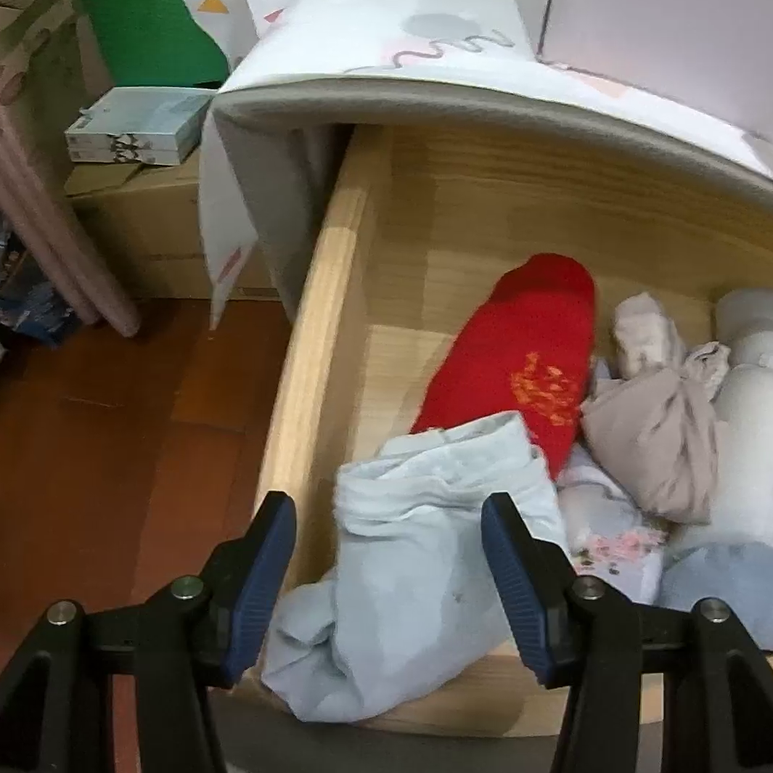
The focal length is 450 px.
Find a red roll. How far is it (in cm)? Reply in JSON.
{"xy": [525, 353], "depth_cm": 17.6}
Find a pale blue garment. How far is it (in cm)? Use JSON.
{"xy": [416, 570], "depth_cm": 11.0}
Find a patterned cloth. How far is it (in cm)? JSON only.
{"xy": [395, 11], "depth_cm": 13.5}
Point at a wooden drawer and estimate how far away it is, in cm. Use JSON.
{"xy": [315, 316], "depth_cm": 15.3}
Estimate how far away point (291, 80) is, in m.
0.11
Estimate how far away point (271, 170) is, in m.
0.15
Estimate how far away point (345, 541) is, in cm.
11.8
